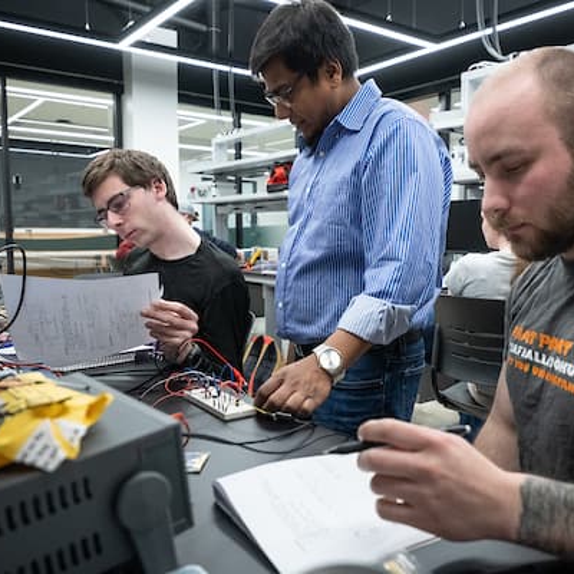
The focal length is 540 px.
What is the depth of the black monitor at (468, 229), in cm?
334.2
